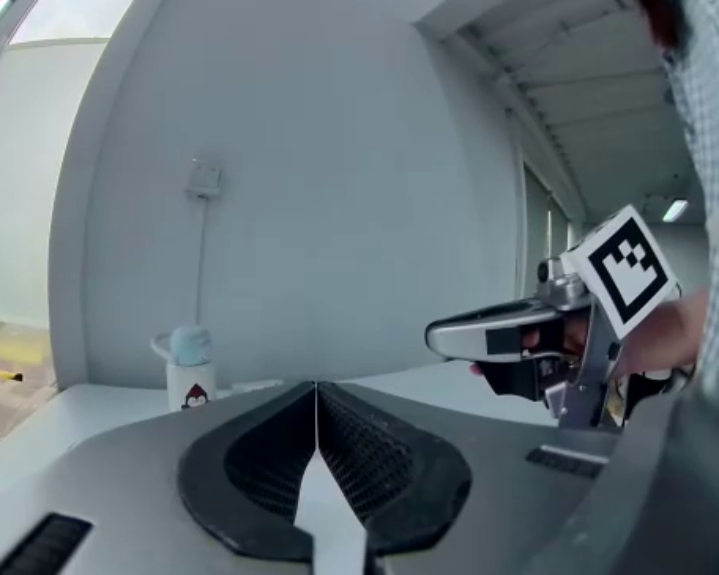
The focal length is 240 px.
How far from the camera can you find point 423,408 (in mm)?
85

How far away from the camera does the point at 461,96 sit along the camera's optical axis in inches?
42.43

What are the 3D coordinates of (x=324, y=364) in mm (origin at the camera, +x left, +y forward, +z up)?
(104, 717, -240)

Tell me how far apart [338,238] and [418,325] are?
494 millimetres

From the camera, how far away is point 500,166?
4.423ft

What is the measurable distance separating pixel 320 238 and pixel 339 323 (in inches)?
10.54

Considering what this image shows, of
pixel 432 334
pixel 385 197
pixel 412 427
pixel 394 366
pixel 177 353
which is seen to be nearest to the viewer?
pixel 412 427

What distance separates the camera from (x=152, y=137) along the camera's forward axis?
365 mm

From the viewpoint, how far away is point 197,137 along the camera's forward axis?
43.3 centimetres

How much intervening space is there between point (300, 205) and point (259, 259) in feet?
0.624

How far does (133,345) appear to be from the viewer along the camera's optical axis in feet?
1.316

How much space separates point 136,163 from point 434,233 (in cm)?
102.0

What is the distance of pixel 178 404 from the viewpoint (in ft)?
0.942

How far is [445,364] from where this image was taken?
804mm

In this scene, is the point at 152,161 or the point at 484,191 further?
the point at 484,191

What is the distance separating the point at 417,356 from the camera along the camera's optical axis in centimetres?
97.2

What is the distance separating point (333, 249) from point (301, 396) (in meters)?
0.619

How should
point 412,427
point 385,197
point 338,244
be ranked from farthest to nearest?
point 385,197 > point 338,244 > point 412,427

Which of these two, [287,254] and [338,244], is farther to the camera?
[338,244]

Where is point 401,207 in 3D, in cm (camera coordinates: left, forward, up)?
(-15.7, 84.2, 28.8)

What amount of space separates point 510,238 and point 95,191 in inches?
76.61

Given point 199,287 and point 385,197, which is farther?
point 385,197

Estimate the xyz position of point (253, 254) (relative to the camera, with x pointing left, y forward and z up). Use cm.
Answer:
(26.9, 56.0, 8.4)
